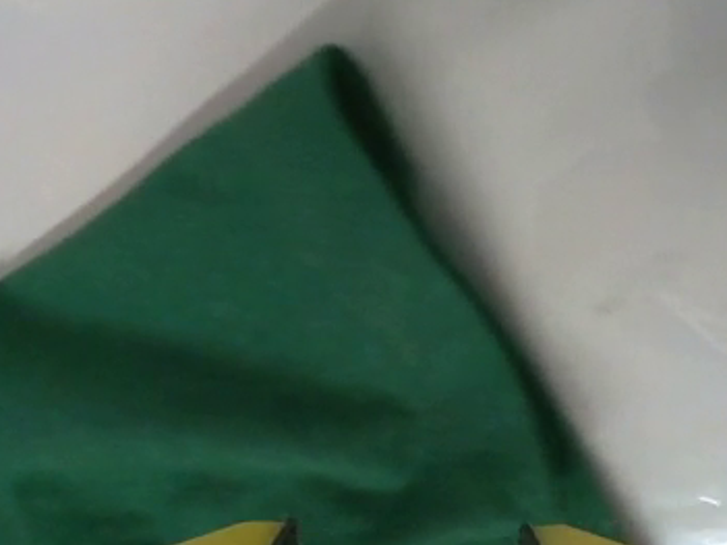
Is the surface at (392, 129) less than 100 mm away from where the picture was taken?
no

Which is nearer in depth, the surface at (201, 148) or the surface at (713, 543)?
the surface at (713, 543)

Is the surface at (616, 202) less than 110 mm from the camera?
no

how much deeper in the frame is the surface at (44, 394) than the surface at (249, 15)
50 mm

